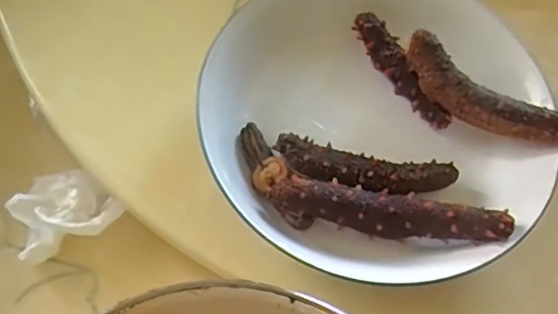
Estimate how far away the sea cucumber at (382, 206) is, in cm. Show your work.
Opposite edges: (252, 177), (507, 238)
Real span ≈ 13.2 cm
Span in the image = √((507 - 252)² + (238 - 177)²) = 262 px
Focal length ≈ 550 px
Distance from the camera = focal length × real span / span in the image = 550 × 13.2 / 262 = 27.7 cm
